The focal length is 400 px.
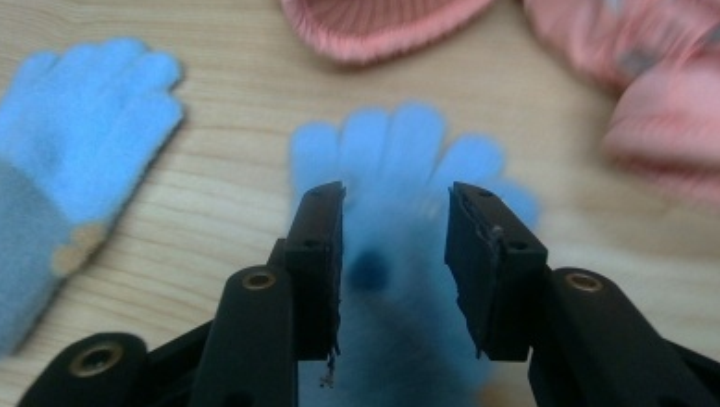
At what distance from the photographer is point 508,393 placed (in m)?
0.111

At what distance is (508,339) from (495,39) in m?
0.143

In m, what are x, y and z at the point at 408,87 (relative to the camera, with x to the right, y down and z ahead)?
(0.020, -0.048, 0.166)

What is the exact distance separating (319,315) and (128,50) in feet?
0.553

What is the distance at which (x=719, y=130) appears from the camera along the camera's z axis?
0.349 ft

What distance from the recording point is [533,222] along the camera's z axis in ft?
0.441

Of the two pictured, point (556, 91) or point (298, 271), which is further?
point (556, 91)

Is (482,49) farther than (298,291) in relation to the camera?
Yes

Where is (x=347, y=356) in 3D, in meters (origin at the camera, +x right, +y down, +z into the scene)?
(-0.004, 0.045, 0.118)

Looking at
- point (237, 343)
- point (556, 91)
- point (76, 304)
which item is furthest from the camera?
point (556, 91)

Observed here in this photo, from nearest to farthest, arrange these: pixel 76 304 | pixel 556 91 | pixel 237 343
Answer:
pixel 237 343 < pixel 76 304 < pixel 556 91

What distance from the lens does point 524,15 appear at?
0.596 feet

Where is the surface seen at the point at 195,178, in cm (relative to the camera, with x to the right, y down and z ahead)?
(-6.2, -0.9, 15.1)

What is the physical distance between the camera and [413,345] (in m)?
0.118

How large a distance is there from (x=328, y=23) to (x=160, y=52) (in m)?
0.084

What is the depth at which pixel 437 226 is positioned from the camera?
134mm

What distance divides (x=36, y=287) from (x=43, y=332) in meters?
0.015

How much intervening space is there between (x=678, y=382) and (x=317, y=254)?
5.2 cm

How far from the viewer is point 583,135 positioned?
0.149 metres

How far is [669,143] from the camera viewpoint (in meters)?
0.113

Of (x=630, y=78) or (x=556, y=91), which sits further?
(x=556, y=91)

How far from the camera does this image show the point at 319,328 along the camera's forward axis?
2.94 inches

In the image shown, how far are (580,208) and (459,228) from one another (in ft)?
0.224
